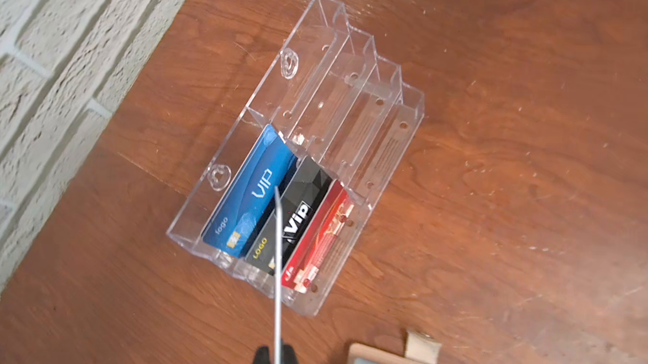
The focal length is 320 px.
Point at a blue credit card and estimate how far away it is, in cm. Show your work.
Location: (241, 214)
Edge pixels: (220, 249), (283, 141)
Span in pixels = sqrt((283 - 220)^2 + (249 - 141)^2) = 125 px
Real span: about 8.7 cm
Distance from the camera = focal length * real span / span in pixels = 320 * 8.7 / 125 = 22.3 cm
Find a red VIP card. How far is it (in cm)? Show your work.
Location: (321, 234)
Edge pixels: (291, 287), (344, 190)
Span in pixels = sqrt((344 - 291)^2 + (287 - 190)^2) = 111 px
Real span: about 8.7 cm
Distance from the camera = focal length * real span / span in pixels = 320 * 8.7 / 111 = 25.1 cm
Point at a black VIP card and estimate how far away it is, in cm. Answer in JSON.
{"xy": [305, 192], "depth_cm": 25.2}
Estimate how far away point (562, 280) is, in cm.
24.3
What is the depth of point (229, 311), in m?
0.296
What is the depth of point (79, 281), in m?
0.351
